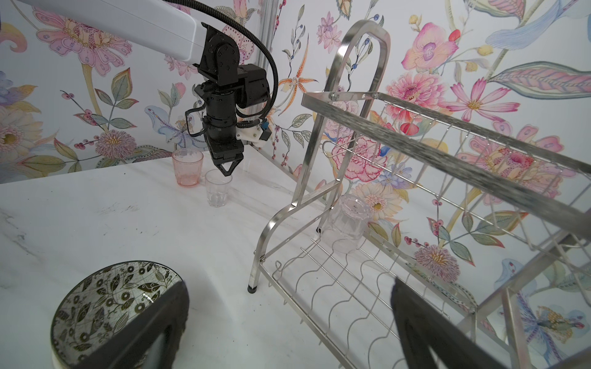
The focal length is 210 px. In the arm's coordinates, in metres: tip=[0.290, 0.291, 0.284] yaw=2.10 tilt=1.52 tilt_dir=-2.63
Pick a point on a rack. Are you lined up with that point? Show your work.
Rack: at (415, 141)
Spot straight below the gripper: below the image
Gap right in the image ≈ 0.088 m
Gap up in the image ≈ 0.089 m
Image right, in the arm's axes = (cos(yaw), sin(yaw)) = (cos(2.10), sin(2.10)) = (-0.505, 0.863)
Image up, in the arm's axes = (-sin(yaw), cos(yaw)) = (-0.863, -0.505)
Move = gap right × image right + gap up × image up = 0.088 × (-0.505, 0.863) + 0.089 × (-0.863, -0.505) = (-0.121, 0.031) m
Target = tip + move = (0.290, 0.291) + (-0.121, 0.031) = (0.169, 0.322) m
Length of the move = √((-0.121)² + 0.031²) = 0.125 m
Lined up (within 0.02 m)? 0.125 ≥ 0.02, so no
